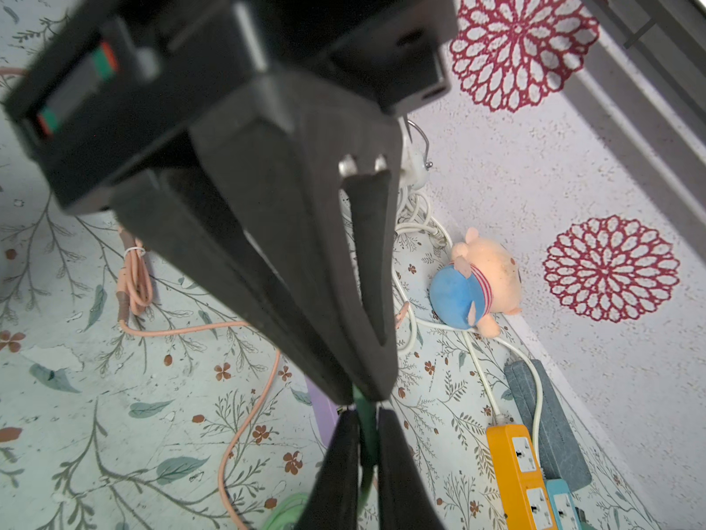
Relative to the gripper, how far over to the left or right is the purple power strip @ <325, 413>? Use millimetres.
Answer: 41 mm left
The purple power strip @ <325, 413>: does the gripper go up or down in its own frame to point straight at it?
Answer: down
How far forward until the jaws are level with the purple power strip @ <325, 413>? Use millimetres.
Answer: approx. 127 mm
